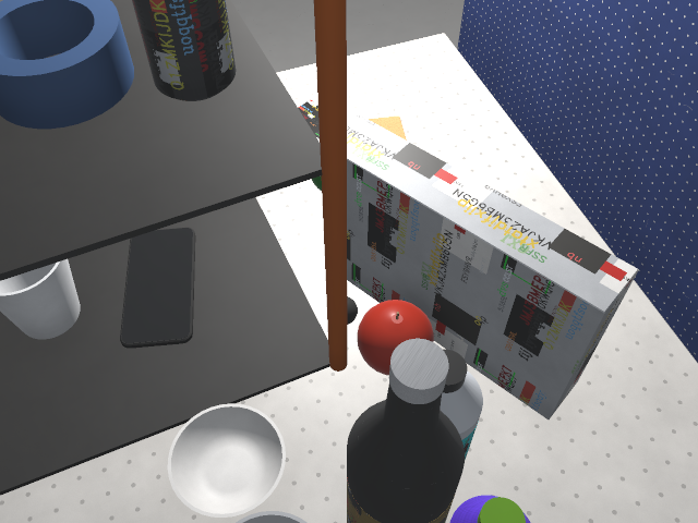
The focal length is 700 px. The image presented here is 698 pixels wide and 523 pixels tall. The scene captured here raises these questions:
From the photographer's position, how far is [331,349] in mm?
673

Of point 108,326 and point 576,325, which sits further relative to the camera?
point 108,326

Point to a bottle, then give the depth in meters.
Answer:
[406,445], 0.408 meters

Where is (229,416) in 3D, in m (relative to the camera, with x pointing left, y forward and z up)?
(0.111, 0.649, -0.145)

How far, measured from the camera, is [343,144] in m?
0.463

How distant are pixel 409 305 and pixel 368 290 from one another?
0.086 metres

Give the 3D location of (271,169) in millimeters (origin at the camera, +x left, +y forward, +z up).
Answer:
(54, 484, 64)

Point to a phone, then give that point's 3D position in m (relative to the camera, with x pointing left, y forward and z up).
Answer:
(159, 289), at (0.203, 0.745, -0.030)

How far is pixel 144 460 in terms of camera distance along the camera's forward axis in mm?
644

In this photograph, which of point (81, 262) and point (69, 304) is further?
point (81, 262)

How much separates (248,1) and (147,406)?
212.0 centimetres

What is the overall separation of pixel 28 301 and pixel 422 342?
1.431ft

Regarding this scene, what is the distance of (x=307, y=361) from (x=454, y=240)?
0.206 m

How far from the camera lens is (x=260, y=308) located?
2.427 feet

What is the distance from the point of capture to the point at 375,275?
0.719 meters

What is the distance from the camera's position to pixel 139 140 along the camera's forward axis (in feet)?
1.651

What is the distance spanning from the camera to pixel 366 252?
0.702 m

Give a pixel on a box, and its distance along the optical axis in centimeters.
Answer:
(478,267), 59.4 centimeters

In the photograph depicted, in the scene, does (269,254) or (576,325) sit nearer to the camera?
(576,325)

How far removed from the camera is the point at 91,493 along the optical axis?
2.049ft
